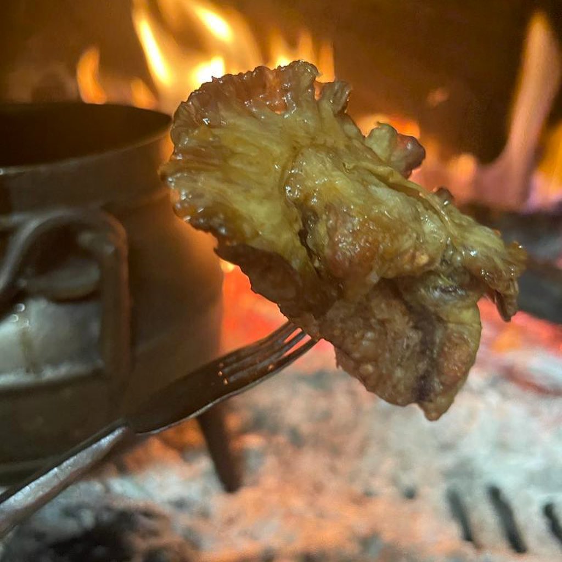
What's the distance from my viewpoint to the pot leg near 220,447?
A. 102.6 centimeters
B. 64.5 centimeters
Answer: B
